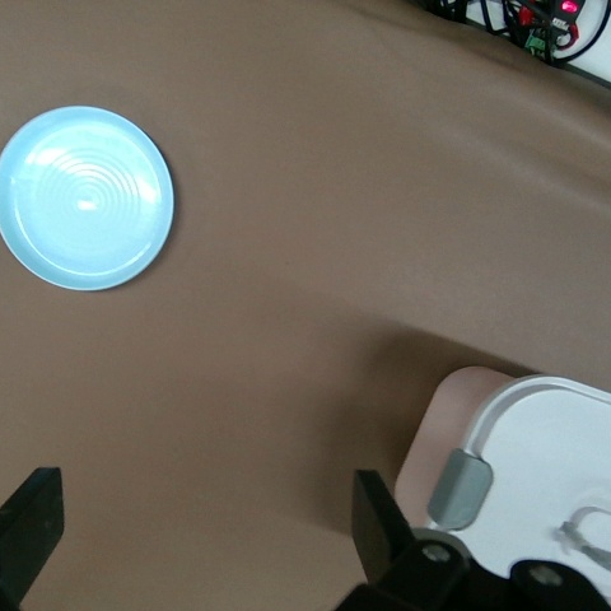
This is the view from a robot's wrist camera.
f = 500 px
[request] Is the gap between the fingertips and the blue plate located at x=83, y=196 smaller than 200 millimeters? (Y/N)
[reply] N
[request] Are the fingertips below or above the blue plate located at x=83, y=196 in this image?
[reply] below
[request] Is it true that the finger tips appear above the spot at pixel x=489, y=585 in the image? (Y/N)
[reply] Y
